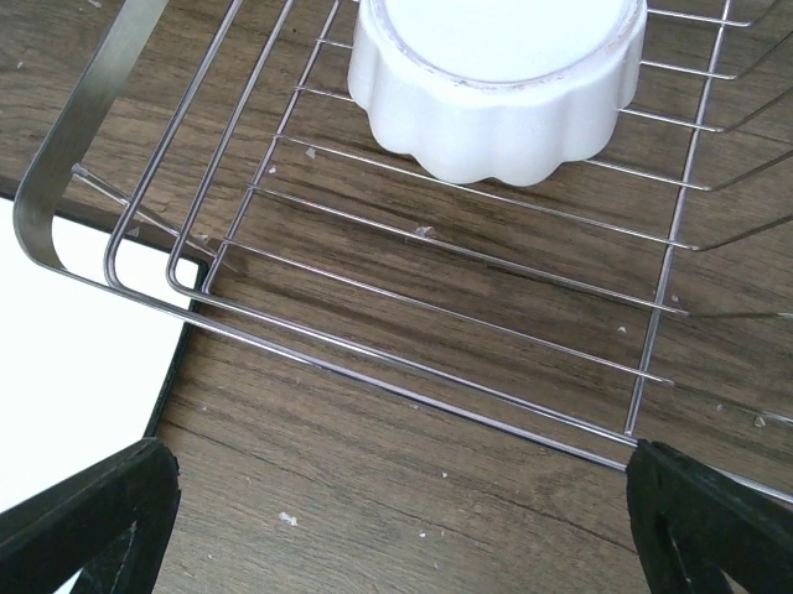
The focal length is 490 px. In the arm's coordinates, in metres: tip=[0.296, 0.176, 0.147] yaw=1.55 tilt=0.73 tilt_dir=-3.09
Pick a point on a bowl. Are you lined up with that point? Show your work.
Bowl: pixel (496, 87)
Spot straight below the gripper: (420, 454)
Error right in the picture ≈ 0.032 m
Error up in the picture ≈ 0.137 m
Picture right, in the arm's axes = (cos(yaw), sin(yaw)) = (cos(1.55), sin(1.55)) = (0.021, 1.000)
Picture up, in the arm's axes = (-sin(yaw), cos(yaw)) = (-1.000, 0.021)
Move = error right × picture right + error up × picture up = 0.032 × (0.021, 1.000) + 0.137 × (-1.000, 0.021) = (-0.136, 0.035) m
Target = tip + move = (0.296, 0.176) + (-0.136, 0.035) = (0.160, 0.211) m
Distance to move = √((-0.136)² + 0.035²) = 0.140 m
Lined up (within 0.02 m)? 0.140 ≥ 0.02, so no
